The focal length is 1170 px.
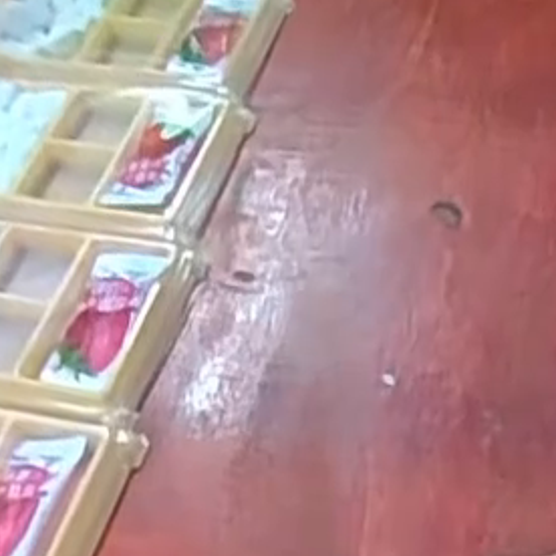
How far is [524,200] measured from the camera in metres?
0.435

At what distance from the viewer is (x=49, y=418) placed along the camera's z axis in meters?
0.387

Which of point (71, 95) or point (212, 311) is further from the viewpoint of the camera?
point (71, 95)

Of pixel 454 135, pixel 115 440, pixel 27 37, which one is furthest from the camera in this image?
pixel 27 37

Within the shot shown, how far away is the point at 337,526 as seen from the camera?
14.04 inches

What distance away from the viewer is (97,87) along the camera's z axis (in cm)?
49.4

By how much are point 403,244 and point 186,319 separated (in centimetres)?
8.4

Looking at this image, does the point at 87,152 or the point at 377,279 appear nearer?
the point at 377,279

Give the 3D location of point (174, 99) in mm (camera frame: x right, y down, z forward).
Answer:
(-42, -72, 480)

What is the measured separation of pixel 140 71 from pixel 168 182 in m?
0.067

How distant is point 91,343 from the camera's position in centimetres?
40.8

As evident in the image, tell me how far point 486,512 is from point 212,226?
0.528ft

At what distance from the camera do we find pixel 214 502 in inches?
14.48

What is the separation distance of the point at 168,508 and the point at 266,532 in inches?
1.29

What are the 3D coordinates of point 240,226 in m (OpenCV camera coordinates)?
(-0.014, -0.020, 0.447)

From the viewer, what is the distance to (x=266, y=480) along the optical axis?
36.9 centimetres

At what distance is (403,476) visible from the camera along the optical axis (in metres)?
0.362

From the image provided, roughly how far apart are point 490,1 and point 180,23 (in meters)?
0.138

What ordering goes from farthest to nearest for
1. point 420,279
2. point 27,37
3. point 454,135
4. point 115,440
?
point 27,37
point 454,135
point 420,279
point 115,440

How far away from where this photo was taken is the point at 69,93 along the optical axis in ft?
1.621

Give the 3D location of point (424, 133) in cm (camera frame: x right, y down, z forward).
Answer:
(5.8, -5.7, 46.2)

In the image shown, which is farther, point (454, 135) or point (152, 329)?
point (454, 135)

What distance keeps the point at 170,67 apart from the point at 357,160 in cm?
9.3
